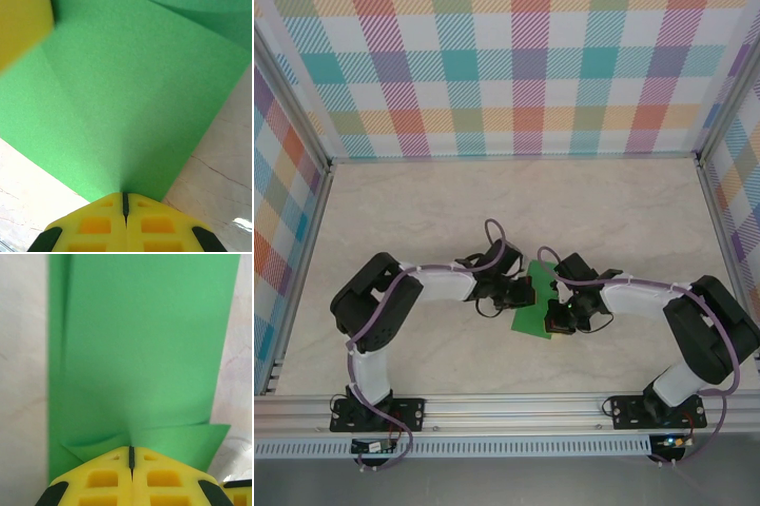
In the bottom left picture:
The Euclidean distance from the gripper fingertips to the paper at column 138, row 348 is 2 inches.
